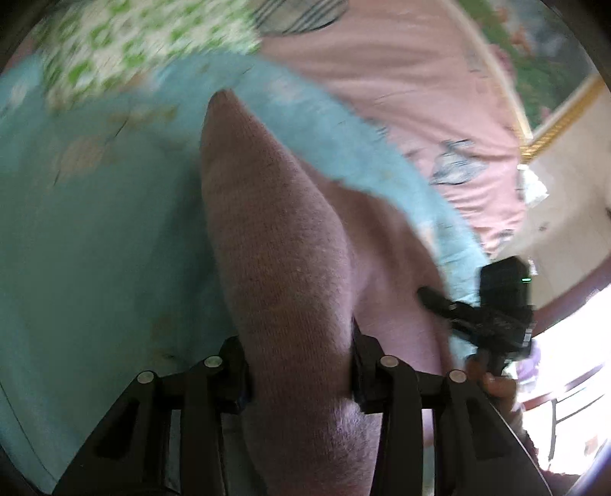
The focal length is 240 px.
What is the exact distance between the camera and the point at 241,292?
0.298 ft

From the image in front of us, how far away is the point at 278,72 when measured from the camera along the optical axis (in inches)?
11.78

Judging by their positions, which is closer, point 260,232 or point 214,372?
point 214,372

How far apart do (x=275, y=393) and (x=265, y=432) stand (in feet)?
0.069

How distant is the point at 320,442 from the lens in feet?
0.227

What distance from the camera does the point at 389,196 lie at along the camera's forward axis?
351mm

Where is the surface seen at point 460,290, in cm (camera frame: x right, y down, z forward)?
(34.5, 8.0, 42.1)

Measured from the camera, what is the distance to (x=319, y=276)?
3.49 inches

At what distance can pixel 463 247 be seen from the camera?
1.604ft

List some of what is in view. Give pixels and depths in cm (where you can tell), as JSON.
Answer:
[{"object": "pink knit sweater", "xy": [275, 248], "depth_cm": 9.1}, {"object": "light blue floral bedsheet", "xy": [84, 237]}]

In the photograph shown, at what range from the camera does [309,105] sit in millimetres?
312

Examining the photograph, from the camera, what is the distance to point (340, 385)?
0.076m

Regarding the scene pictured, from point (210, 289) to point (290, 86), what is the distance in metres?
0.337

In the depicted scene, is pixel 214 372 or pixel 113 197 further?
pixel 113 197

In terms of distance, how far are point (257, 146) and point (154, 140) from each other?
12.9 cm

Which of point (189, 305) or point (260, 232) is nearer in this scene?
point (260, 232)

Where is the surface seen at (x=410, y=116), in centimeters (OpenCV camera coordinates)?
(23.3, -29.7, 40.0)

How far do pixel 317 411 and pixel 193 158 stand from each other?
20.0 cm
